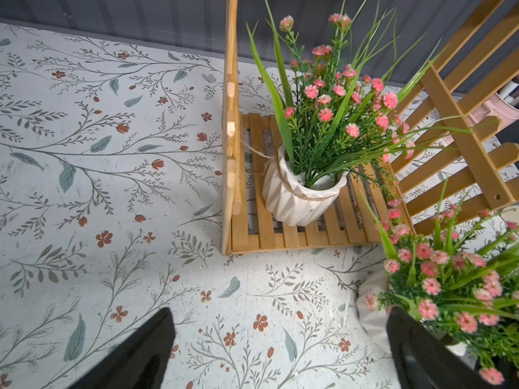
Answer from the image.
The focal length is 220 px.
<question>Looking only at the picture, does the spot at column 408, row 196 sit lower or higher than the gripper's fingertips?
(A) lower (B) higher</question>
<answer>(B) higher</answer>
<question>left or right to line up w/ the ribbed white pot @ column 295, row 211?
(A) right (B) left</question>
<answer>(A) right</answer>
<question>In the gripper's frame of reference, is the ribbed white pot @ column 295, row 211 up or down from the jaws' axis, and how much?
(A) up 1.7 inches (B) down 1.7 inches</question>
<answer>(B) down 1.7 inches</answer>
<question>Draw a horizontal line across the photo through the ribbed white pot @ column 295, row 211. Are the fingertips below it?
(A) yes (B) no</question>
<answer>(A) yes</answer>
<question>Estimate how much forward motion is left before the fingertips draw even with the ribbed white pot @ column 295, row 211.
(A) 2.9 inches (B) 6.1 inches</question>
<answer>(B) 6.1 inches</answer>
